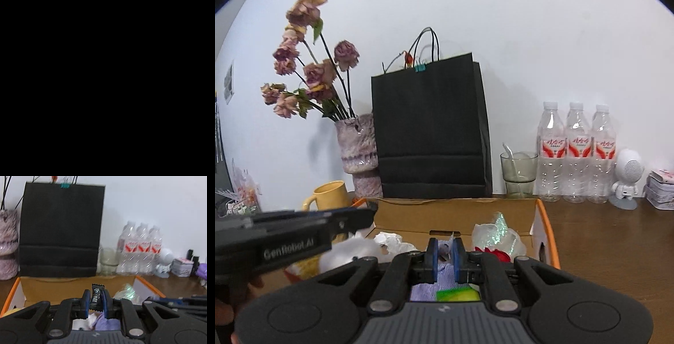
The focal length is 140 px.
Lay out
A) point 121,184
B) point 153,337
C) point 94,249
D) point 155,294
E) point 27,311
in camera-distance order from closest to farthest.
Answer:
1. point 153,337
2. point 27,311
3. point 155,294
4. point 94,249
5. point 121,184

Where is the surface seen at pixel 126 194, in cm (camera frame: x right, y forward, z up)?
(9.7, 50.9, 26.4)

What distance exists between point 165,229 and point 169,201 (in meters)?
0.140

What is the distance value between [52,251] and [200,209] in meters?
0.824

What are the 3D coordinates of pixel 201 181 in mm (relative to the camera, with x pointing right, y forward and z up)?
(614, 574, 478)

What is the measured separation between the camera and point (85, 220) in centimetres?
39.3

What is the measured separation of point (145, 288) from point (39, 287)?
0.911ft

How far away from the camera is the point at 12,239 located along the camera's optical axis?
0.369 meters

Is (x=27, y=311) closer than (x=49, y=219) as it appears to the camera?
Yes

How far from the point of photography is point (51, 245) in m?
0.391

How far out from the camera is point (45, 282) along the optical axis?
314mm

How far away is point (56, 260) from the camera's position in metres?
0.408

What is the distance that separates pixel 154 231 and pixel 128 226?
0.131 m

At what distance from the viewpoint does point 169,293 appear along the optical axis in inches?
18.09

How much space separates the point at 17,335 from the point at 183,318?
9.0 cm

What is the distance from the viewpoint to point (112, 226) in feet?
1.767

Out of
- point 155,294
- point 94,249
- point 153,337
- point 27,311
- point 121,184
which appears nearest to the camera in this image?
point 153,337

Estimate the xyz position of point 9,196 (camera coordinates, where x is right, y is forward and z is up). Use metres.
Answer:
(-0.356, 0.389, 0.245)

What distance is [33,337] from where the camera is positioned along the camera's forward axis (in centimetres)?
5.0

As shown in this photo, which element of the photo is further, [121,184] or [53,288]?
[121,184]

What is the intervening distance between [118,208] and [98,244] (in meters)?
0.201

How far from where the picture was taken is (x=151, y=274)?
0.617 metres

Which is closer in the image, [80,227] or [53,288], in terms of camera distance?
[53,288]
